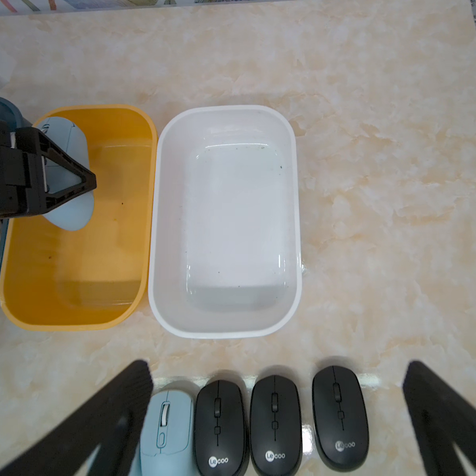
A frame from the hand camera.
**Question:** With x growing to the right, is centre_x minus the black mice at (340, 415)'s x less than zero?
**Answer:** yes

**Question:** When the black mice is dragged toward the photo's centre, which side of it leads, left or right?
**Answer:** left

